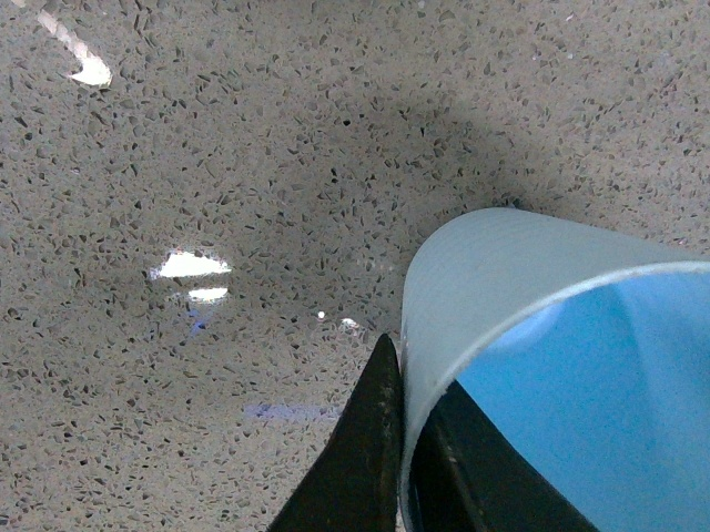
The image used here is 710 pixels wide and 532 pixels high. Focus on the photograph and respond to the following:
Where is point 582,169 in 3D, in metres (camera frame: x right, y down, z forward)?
(0.079, -0.036, 0.152)

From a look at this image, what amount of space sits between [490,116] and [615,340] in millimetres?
79

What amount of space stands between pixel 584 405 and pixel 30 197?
6.70 inches

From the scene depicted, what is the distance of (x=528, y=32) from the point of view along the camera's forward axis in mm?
138

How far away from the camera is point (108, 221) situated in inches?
5.08

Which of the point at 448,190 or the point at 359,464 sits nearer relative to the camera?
the point at 359,464

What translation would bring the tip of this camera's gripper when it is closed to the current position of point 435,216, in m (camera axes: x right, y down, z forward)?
(0.016, -0.037, 0.044)

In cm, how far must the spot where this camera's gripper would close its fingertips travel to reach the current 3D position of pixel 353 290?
4.8

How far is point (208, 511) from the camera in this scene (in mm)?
156

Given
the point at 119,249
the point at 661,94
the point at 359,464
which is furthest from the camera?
the point at 661,94

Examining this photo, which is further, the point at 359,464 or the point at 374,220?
the point at 374,220

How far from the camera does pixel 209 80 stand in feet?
0.411

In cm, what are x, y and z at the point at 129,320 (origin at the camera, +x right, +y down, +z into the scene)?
(-7.0, 1.5, 13.7)

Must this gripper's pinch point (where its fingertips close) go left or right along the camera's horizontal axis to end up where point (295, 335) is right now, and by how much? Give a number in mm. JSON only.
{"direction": "left", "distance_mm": 30}

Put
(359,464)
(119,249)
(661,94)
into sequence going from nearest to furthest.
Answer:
1. (359,464)
2. (119,249)
3. (661,94)

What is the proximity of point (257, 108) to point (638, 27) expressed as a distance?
0.127 meters

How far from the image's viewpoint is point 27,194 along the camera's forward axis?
123 mm

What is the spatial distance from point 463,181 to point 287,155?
5.7 cm

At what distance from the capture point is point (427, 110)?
0.453ft

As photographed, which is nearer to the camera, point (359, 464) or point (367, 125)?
point (359, 464)

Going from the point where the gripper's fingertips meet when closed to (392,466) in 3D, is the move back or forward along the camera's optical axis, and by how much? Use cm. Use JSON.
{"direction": "back", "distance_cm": 3.8}

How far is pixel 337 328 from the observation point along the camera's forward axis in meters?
0.149

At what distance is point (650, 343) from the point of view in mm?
120

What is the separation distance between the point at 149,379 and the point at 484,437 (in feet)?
0.373

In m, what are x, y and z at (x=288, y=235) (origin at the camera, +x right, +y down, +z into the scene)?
(-0.021, -0.012, 0.139)

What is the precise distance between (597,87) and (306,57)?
9.7 centimetres

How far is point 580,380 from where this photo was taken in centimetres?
13.4
